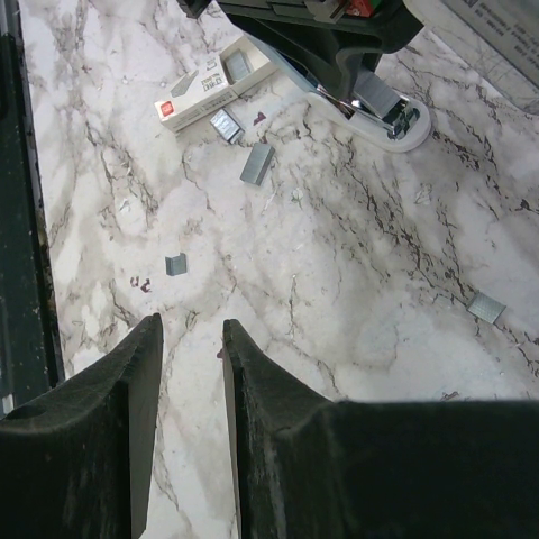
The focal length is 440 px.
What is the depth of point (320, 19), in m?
0.118
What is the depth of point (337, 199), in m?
0.247
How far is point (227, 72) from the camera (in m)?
0.289
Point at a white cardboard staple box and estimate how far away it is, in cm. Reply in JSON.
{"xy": [240, 66], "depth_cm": 29.0}
